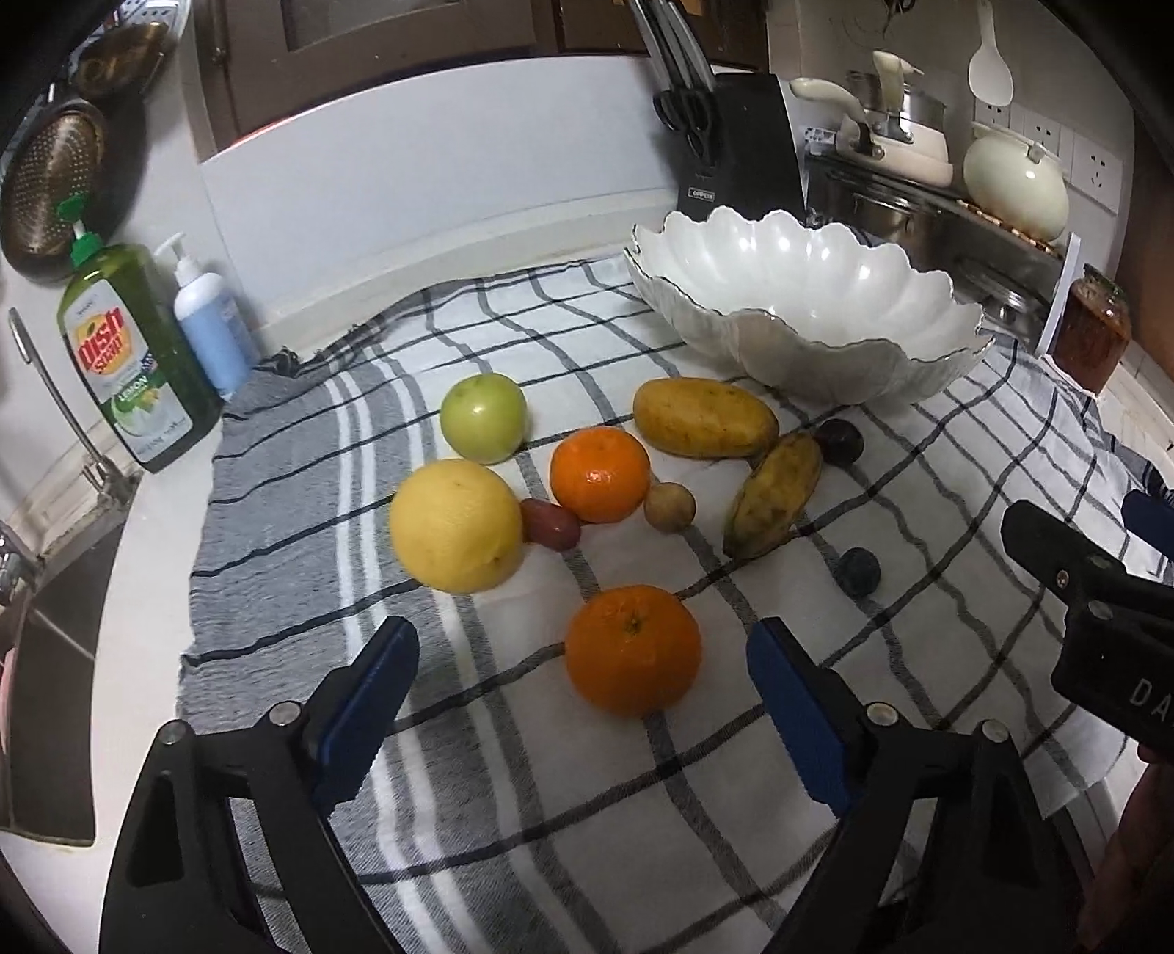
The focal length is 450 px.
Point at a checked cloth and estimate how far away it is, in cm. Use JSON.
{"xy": [515, 816], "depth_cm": 13.0}
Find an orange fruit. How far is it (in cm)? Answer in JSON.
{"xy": [633, 641], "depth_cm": 13.8}
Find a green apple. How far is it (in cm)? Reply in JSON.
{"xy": [483, 409], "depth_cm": 22.2}
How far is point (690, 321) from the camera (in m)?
0.243
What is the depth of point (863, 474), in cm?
21.7
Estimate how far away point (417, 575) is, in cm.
17.0
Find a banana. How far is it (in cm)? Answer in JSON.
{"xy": [764, 511], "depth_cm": 17.8}
